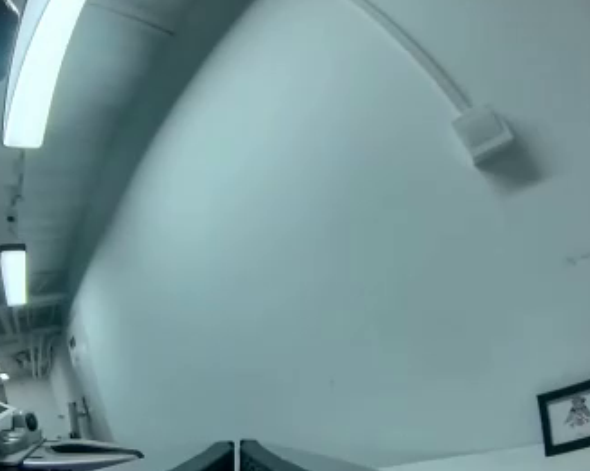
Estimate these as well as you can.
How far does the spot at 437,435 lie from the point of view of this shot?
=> Approximately 47.2 cm.
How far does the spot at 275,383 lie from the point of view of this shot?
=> Approximately 72.9 cm.
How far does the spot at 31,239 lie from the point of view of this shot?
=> Approximately 172.8 cm.
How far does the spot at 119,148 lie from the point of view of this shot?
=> Approximately 145.7 cm.
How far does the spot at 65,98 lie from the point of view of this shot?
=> Approximately 112.2 cm.
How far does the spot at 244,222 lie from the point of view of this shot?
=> Approximately 84.3 cm.
